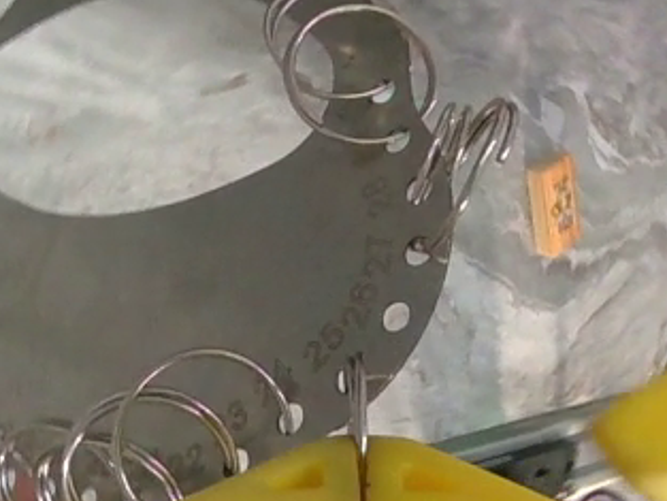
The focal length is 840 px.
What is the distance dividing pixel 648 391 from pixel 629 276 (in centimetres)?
50.5

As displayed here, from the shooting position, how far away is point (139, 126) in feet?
1.089

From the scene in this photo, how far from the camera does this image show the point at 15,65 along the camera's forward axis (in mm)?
294

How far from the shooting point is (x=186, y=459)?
39.0cm

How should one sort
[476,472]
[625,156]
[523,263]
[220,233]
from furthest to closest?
[625,156], [523,263], [220,233], [476,472]

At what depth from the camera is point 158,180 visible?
34.3 cm

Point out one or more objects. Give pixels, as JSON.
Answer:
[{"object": "keyring", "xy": [188, 256]}]

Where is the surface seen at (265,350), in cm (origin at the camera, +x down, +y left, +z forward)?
(4.7, 3.2, 40.5)

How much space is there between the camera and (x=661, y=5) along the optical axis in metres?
0.557

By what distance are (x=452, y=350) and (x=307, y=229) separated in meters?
0.146

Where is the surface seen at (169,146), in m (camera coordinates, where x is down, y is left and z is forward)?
(-0.043, 0.067, 0.343)

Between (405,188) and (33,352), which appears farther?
(405,188)

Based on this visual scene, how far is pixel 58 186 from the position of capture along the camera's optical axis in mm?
317

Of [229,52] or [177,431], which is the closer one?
[229,52]

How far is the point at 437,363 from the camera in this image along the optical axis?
19.49 inches

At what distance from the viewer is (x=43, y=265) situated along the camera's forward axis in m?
0.322

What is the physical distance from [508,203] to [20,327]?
0.291 m

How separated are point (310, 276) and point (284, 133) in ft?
0.243
